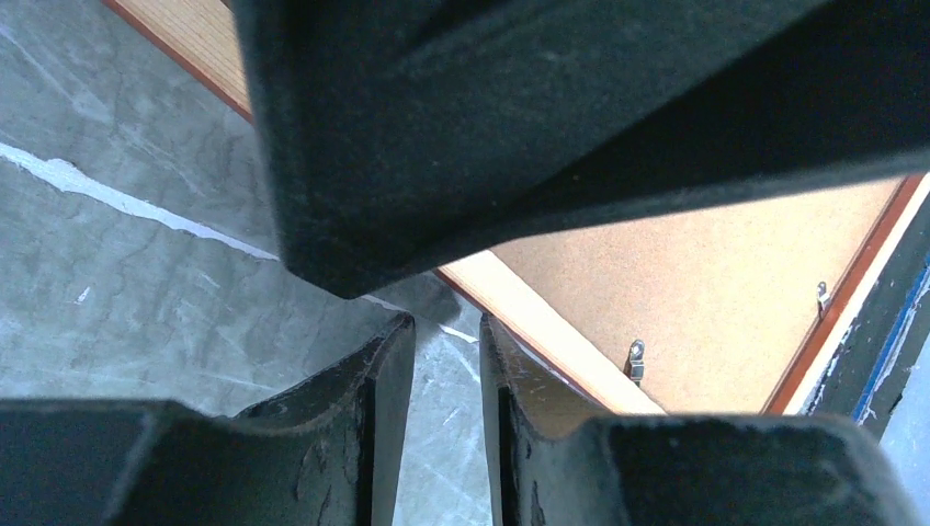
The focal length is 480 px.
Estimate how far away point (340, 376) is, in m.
0.092
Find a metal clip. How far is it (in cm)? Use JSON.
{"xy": [634, 369], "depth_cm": 19.3}
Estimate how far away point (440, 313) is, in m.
0.158
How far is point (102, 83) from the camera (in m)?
0.104
